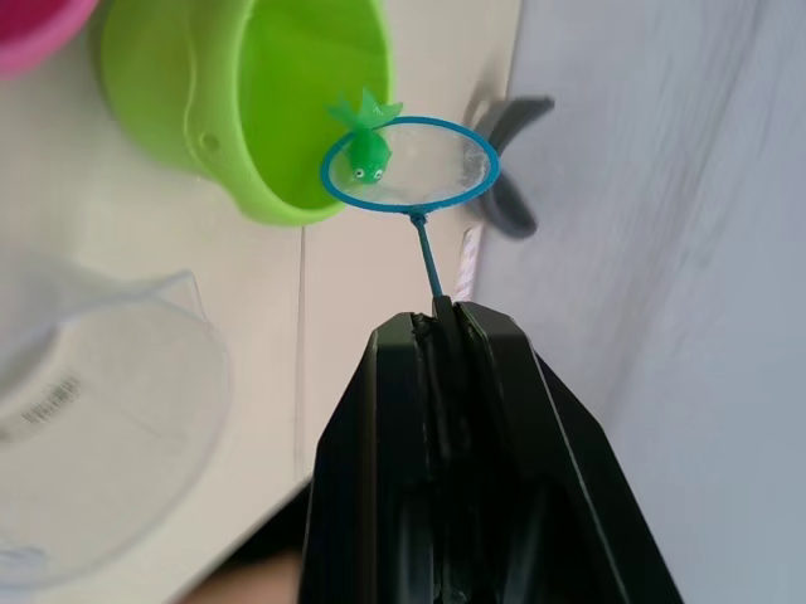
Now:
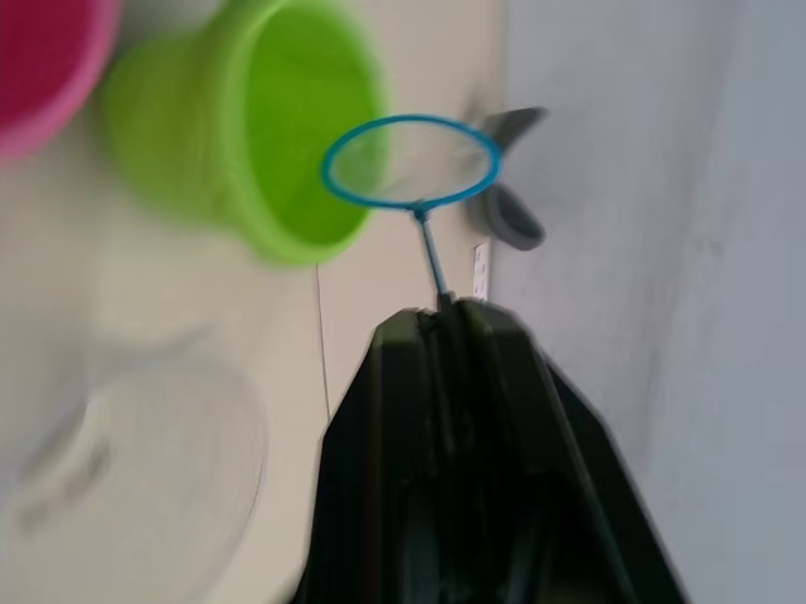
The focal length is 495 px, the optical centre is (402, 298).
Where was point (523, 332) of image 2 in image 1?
on the gripper
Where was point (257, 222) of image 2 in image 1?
moved
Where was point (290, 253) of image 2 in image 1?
moved
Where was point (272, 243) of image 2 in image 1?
moved
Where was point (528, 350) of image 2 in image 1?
on the gripper
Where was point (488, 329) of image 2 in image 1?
on the gripper
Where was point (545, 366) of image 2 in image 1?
on the gripper
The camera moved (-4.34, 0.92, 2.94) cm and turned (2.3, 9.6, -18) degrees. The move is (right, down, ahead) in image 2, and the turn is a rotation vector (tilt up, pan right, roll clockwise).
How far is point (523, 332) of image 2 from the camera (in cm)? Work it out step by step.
Match in image 1: it moves with the camera, so can't triangulate
Depth: about 7.2 cm
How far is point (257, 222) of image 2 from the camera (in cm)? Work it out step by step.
Match in image 1: it moved, so can't triangulate
Depth: about 16.9 cm
